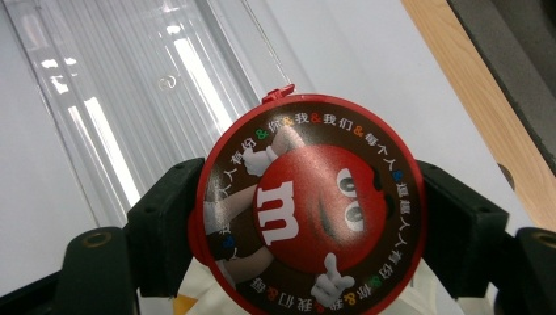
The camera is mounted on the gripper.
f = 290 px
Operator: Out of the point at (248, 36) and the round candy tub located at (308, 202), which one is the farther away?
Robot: point at (248, 36)
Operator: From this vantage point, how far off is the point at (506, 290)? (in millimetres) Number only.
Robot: 64
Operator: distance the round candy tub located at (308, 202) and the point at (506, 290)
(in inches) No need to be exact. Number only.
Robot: 2
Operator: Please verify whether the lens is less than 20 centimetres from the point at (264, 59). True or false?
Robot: false
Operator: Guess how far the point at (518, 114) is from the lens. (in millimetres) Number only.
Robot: 1172
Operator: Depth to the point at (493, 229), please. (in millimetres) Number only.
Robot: 65
